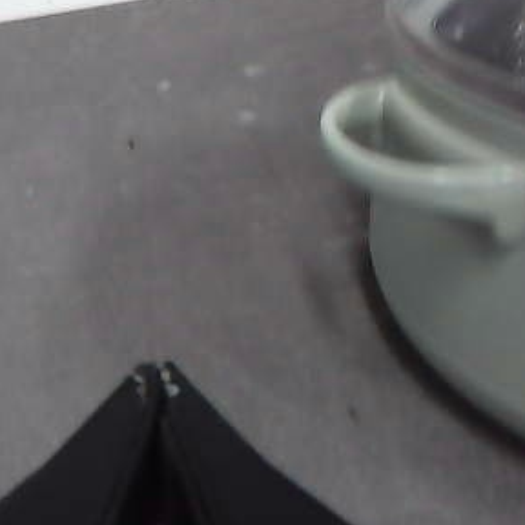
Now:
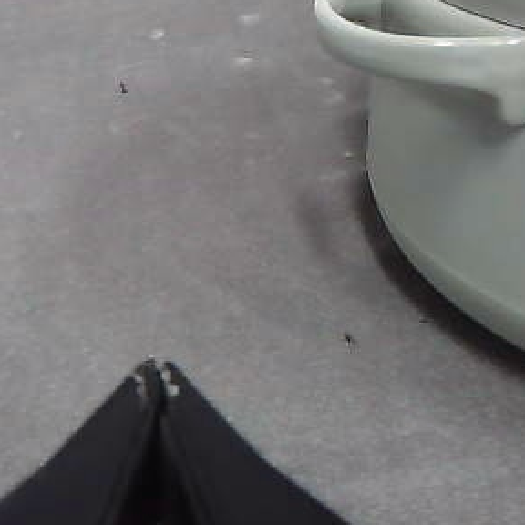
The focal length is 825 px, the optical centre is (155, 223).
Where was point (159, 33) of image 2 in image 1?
[165, 85]
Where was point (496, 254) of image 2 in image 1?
[491, 349]
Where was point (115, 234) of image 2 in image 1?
[127, 300]
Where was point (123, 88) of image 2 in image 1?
[131, 144]
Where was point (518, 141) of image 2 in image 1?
[511, 256]
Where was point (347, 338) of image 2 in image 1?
[350, 412]
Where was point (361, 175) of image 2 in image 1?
[363, 245]
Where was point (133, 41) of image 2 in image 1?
[141, 92]
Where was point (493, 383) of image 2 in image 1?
[489, 464]
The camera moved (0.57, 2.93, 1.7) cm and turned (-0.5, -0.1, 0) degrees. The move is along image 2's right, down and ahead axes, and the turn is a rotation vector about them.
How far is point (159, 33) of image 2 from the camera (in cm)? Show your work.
Same point in image 1: (165, 85)
Lens distortion: small
Without the rotation = (165, 85) rotated by (0.5, 0.1, 0) degrees = (166, 78)
Disparity in y = 78 - 33 = 45 px
Pixels from centre = 78 - 223 = -145 px
Depth = (focal length * move down - pixels from centre * move ahead) / disparity = (825 * 2.93 - (-145) * 1.7) / 45 = (2417.25 - (-246.5)) / 45 = 2663.75 / 45 = 59.2 cm
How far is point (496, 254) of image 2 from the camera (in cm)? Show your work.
Same point in image 1: (491, 349)
Lens distortion: small
Without the rotation = (491, 349) rotated by (0.5, 0.1, 0) degrees = (492, 342)
Disparity in y = 342 - 254 = 88 px
Pixels from centre = 342 - 223 = 119 px
Depth = (focal length * move down - pixels from centre * move ahead) / disparity = (825 * 2.93 - 119 * 1.7) / 88 = (2417.25 - 202.3) / 88 = 2214.95 / 88 = 25.2 cm
